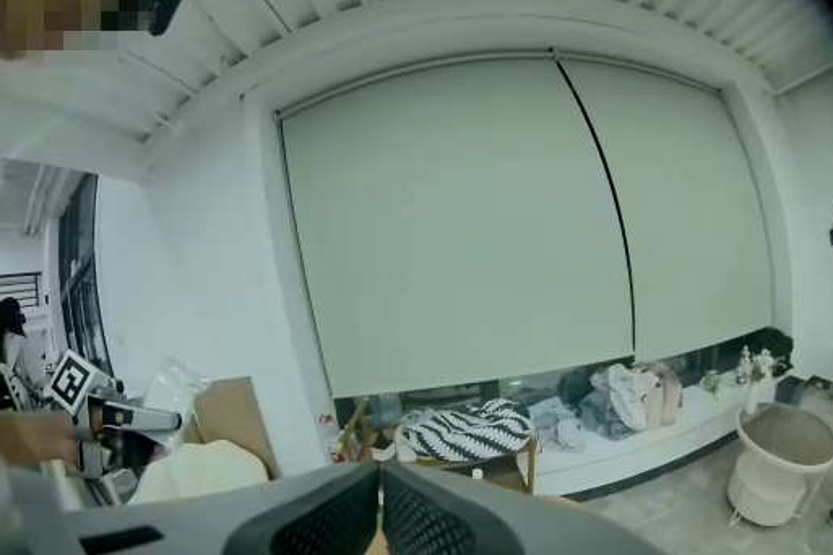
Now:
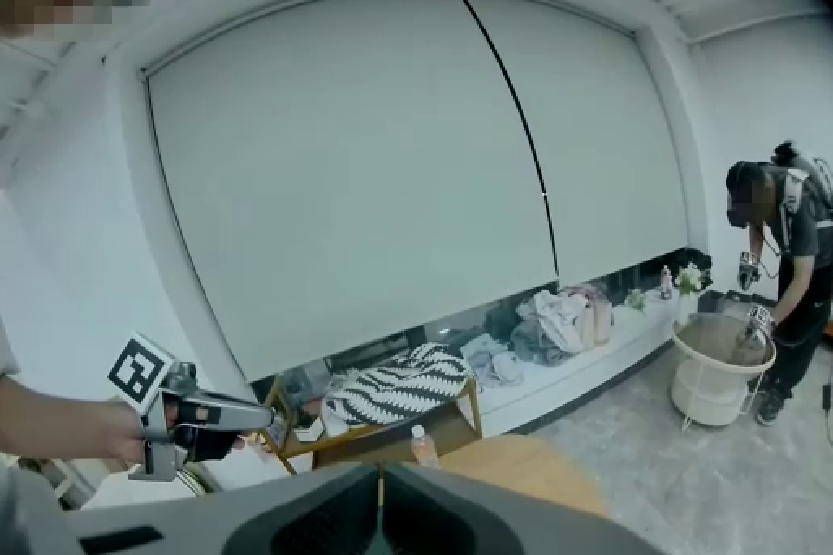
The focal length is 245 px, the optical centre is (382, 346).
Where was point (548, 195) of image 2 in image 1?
[631, 264]
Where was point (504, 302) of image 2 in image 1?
[579, 369]
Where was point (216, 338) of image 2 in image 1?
[316, 355]
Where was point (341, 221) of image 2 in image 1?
[440, 278]
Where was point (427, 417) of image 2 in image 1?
[488, 465]
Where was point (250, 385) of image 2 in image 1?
[333, 402]
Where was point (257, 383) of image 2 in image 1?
[338, 401]
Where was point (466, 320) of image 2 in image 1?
[540, 380]
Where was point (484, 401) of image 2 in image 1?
[542, 462]
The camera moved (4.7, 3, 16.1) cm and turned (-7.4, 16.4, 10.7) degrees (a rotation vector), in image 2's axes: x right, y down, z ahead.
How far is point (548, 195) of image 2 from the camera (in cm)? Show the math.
Match in image 1: (631, 264)
Lens distortion: too large to triangulate
Estimated depth ≈ 100.5 cm
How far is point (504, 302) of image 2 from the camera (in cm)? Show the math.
Match in image 1: (579, 369)
Lens distortion: too large to triangulate
Estimated depth ≈ 149.1 cm
